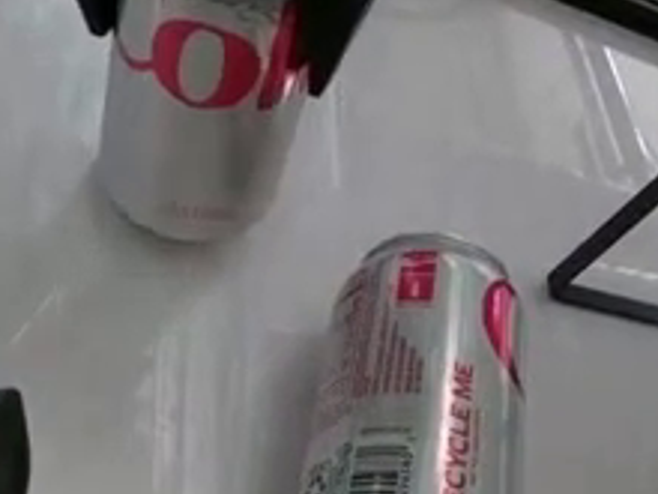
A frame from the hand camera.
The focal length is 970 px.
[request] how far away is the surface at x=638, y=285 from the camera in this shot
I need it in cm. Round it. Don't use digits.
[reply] forty-six centimetres
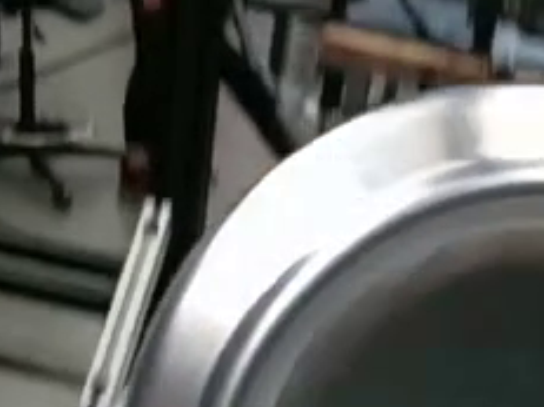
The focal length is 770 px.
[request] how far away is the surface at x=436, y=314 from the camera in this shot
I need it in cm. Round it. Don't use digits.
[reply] seven centimetres
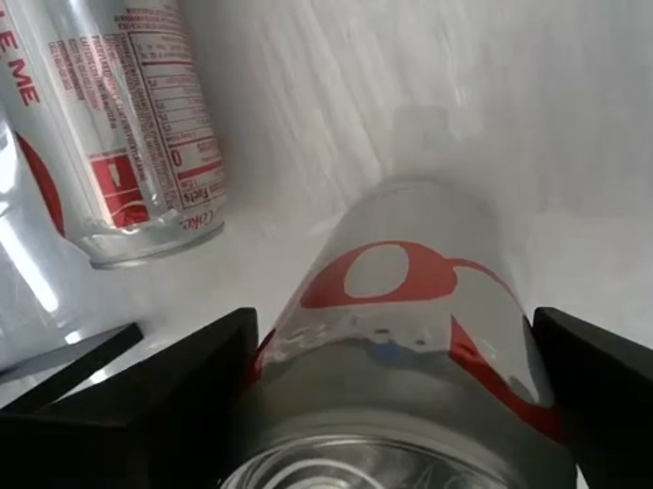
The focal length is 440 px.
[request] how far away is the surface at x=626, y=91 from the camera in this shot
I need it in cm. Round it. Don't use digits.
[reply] thirteen centimetres
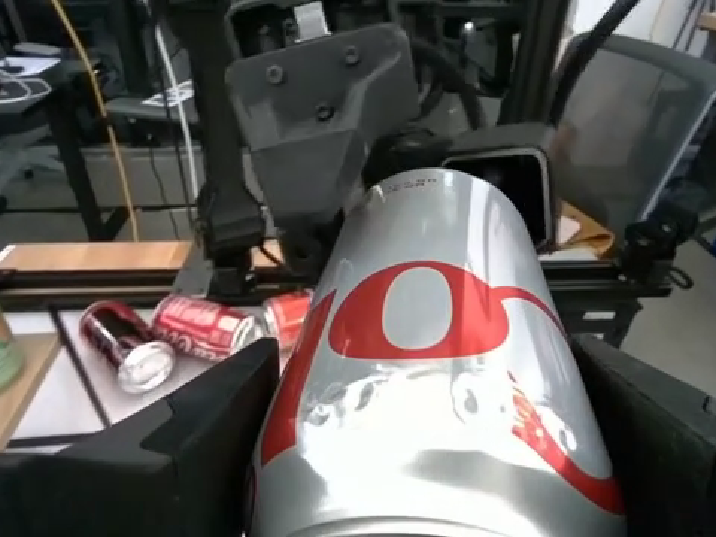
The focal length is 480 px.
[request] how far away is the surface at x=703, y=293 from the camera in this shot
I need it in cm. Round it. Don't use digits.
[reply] two hundred seven centimetres
